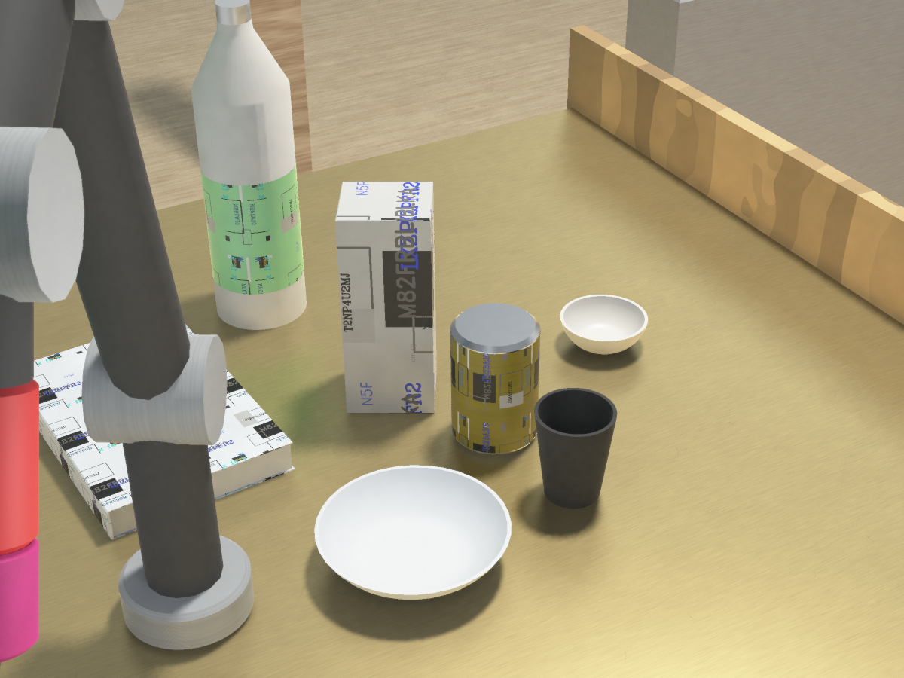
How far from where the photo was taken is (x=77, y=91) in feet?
2.389

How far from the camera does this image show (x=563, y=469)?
1.124m

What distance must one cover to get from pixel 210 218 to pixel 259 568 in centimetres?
38.0

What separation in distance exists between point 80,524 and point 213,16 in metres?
2.983

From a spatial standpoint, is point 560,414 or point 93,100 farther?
point 560,414

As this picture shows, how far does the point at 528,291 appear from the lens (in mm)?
1430

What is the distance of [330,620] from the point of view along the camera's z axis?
1.047 m

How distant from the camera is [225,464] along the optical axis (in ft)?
3.794

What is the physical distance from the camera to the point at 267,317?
4.496 feet

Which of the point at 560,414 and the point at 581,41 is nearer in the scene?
the point at 560,414

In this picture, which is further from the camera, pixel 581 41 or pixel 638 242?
pixel 581 41

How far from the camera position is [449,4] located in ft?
13.062

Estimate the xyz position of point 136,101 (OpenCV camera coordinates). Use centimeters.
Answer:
(-75.9, -57.2, 344.6)

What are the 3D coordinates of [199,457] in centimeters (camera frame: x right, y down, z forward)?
(-17.1, 8.0, 96.9)

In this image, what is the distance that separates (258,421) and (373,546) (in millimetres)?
168

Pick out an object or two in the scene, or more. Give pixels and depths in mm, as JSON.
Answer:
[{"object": "can", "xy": [494, 377], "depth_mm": 1161}, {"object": "bottle", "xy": [248, 175], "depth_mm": 1287}]

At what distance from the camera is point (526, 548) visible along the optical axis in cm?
111.0

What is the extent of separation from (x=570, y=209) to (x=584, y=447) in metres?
0.523
